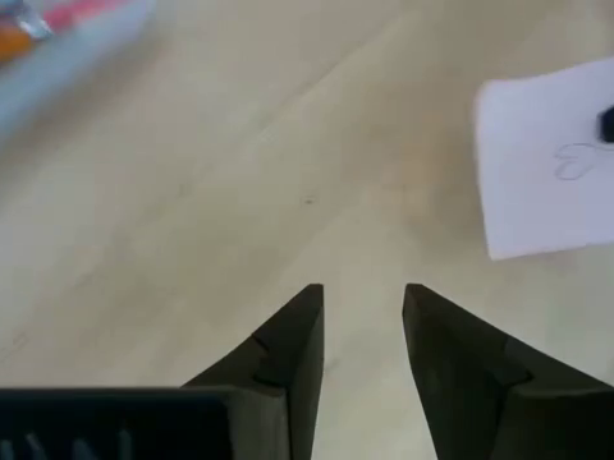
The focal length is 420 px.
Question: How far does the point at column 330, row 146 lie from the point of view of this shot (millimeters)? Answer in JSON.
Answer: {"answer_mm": 173}

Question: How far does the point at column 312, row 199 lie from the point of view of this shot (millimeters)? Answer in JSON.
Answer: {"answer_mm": 173}

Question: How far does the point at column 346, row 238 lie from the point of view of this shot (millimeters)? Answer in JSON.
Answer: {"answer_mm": 178}

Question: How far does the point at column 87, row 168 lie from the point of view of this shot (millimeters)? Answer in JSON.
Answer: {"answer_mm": 147}

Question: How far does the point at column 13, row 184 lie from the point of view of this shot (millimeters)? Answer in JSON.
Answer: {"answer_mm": 141}

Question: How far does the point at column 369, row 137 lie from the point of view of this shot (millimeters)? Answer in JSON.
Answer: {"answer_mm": 178}

